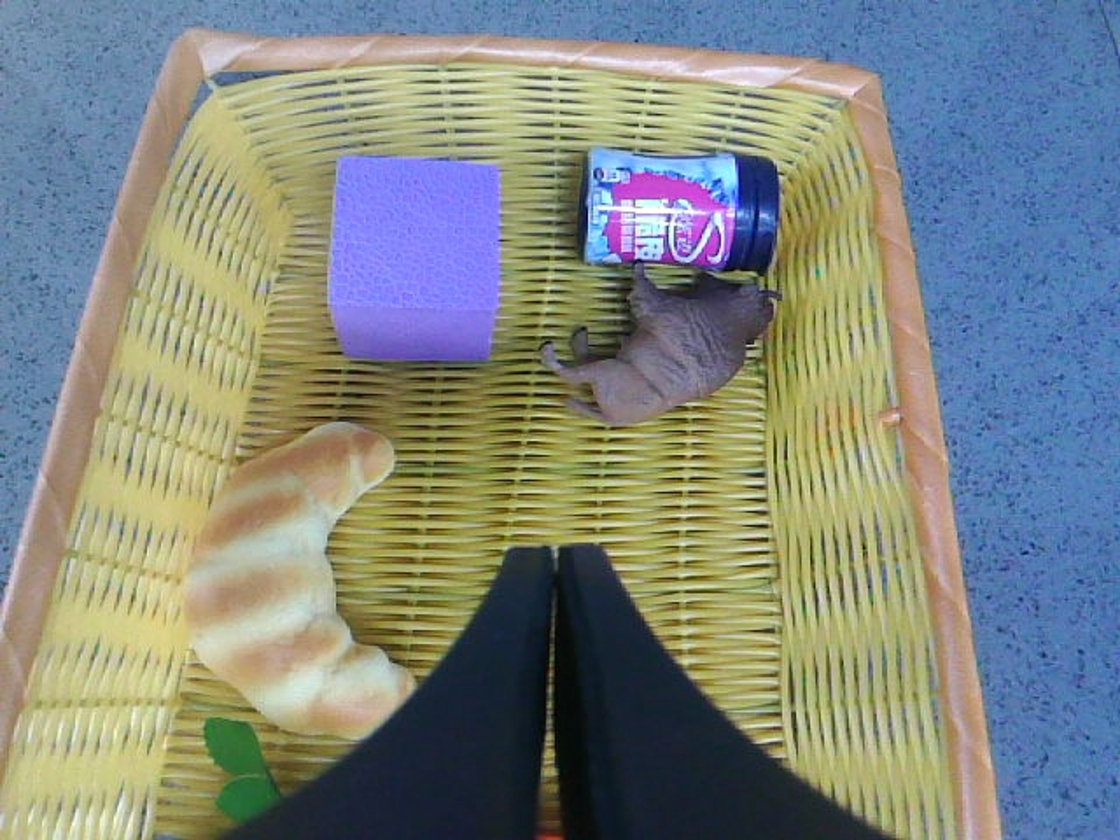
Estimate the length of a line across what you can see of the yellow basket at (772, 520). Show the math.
Physical size: about 29.2 cm
Opposite edges: (51, 434), (942, 434)
Size in pixels = 942 - 51 = 891 px
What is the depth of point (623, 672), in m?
0.081
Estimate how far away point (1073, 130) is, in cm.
42.9
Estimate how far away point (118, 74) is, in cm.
41.6
